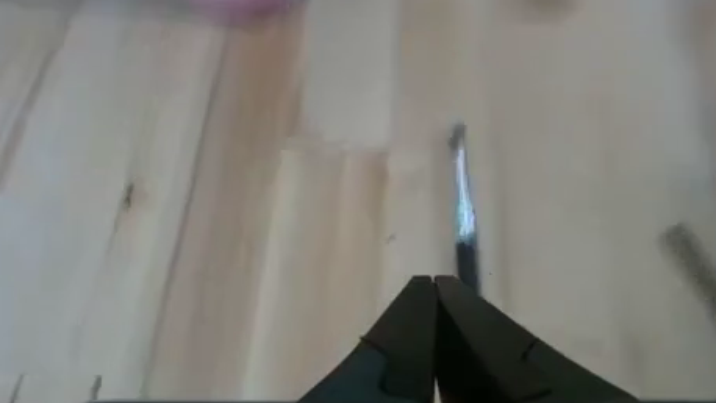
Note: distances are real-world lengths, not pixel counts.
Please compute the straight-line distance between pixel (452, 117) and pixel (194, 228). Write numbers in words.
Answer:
Four inches
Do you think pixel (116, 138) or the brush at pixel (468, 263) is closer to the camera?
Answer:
The brush at pixel (468, 263)
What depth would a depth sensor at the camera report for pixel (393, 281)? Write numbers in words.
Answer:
Seven inches
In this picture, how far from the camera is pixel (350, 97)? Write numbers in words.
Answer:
Nine inches
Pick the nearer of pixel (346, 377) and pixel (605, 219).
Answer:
Pixel (346, 377)
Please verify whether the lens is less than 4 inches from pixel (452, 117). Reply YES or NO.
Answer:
NO
